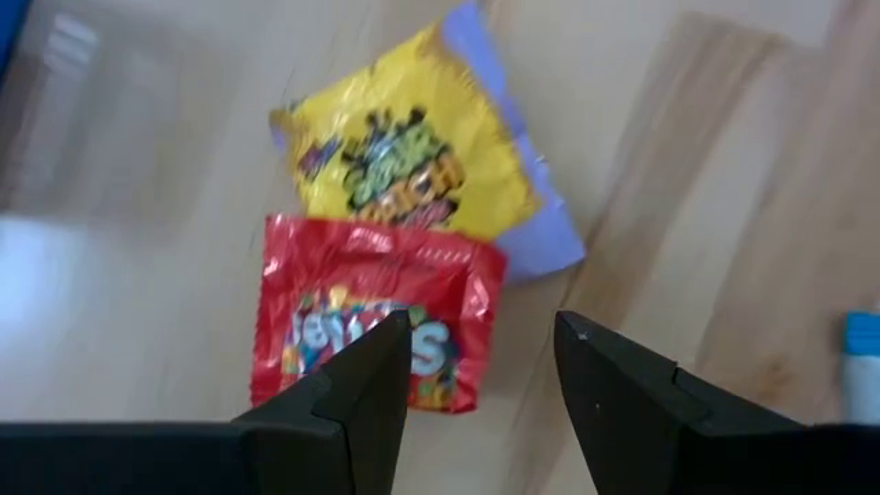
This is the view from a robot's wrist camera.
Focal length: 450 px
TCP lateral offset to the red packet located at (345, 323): left 3.9 centimetres
